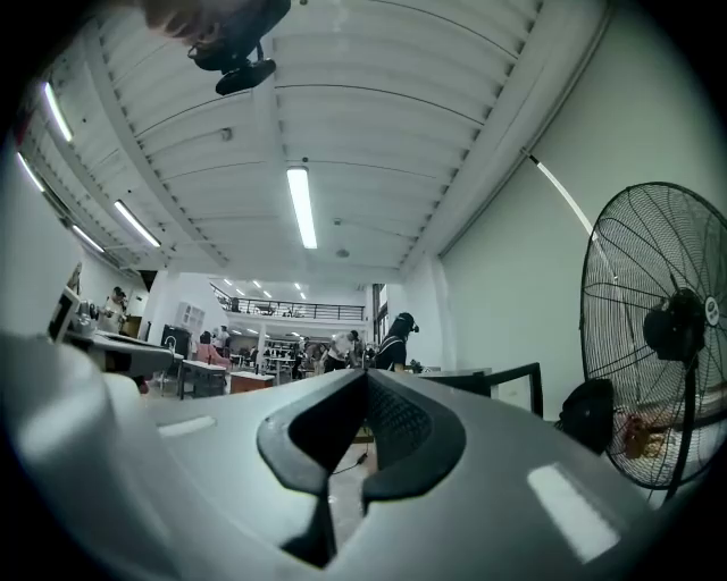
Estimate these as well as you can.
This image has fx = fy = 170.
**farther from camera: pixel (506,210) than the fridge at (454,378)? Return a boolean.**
True

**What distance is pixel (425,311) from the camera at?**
About 2425 mm

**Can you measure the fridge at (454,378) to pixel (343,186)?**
About 1943 mm

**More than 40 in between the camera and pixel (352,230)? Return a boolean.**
True

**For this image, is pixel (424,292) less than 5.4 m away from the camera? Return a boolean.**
True

